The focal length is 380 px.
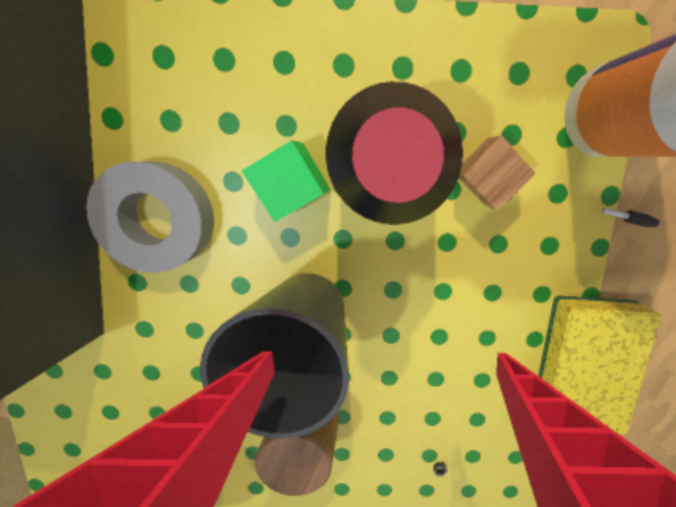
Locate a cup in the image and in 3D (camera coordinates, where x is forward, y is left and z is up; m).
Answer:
[294,350], at (0.258, 0.026, -0.066)

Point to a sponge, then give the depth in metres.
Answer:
(599, 354), 0.229 metres

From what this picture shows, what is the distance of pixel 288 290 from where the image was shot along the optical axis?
21.3 centimetres

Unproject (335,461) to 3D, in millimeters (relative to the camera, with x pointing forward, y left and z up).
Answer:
(302, -1, -168)

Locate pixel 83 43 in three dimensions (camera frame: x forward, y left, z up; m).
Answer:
(0.247, 0.141, 0.118)

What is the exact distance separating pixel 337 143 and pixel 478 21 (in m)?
0.136

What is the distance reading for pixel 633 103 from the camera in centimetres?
15.8

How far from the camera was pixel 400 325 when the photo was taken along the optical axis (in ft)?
0.879

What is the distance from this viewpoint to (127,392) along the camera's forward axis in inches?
12.00

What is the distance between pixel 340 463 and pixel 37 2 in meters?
0.337

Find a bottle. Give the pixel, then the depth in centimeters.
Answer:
[394,152], 12.6 centimeters

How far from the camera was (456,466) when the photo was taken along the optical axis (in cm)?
29.1

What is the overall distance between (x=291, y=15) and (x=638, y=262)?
27.2 cm

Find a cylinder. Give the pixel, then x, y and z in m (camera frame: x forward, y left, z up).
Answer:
(297, 460), at (0.246, 0.023, -0.134)

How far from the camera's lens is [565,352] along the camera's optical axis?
23.1 cm

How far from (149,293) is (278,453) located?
0.139 meters

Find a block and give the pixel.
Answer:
[286,179]

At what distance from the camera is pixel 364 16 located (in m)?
0.226

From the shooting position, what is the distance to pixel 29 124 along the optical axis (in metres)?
0.219
